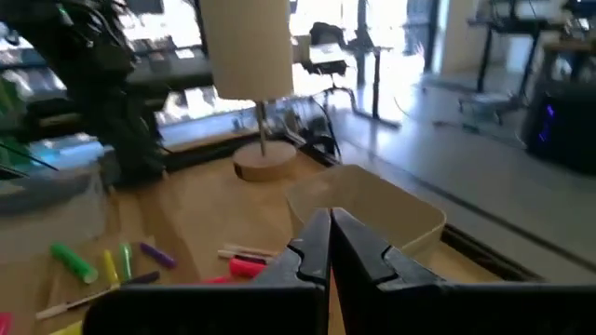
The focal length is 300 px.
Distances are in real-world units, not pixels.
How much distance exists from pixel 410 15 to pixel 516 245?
3557 millimetres

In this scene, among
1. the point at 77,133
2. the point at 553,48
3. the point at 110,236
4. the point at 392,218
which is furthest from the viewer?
the point at 553,48

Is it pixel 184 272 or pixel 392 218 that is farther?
pixel 392 218

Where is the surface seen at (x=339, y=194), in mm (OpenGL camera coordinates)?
(59, -45, -508)

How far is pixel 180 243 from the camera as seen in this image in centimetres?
46.8

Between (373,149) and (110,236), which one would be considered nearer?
(110,236)

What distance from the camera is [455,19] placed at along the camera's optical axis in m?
4.208

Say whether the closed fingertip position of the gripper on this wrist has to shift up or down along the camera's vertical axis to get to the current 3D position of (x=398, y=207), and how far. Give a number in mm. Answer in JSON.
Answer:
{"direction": "down", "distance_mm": 38}

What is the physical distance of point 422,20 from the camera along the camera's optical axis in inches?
166.13

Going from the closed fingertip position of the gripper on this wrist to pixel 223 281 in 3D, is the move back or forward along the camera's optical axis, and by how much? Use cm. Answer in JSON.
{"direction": "forward", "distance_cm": 28.4}

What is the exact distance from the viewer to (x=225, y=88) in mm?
564

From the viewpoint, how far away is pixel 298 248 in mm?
74

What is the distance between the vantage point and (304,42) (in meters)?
2.256

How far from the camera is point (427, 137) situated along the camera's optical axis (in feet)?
9.650

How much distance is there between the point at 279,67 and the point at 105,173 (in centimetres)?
45.1

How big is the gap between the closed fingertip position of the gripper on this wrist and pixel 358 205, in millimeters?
413

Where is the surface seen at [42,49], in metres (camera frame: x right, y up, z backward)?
(-0.331, 0.150, -0.377)

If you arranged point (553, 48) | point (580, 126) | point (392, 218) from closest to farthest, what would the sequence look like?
point (392, 218)
point (580, 126)
point (553, 48)

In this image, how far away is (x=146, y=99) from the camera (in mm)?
471

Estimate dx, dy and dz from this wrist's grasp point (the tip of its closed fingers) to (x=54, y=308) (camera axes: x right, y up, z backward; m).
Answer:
(-0.314, -0.152, -0.253)

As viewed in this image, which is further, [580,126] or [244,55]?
[580,126]

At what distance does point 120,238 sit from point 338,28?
2.719 m

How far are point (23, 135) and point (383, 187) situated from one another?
3.395ft

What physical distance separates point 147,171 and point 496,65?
496.6 centimetres

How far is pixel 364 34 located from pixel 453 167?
147.5 cm

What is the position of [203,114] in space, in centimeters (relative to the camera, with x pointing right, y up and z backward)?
(-109.2, 58.1, -326.5)

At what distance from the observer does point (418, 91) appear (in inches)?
167.50
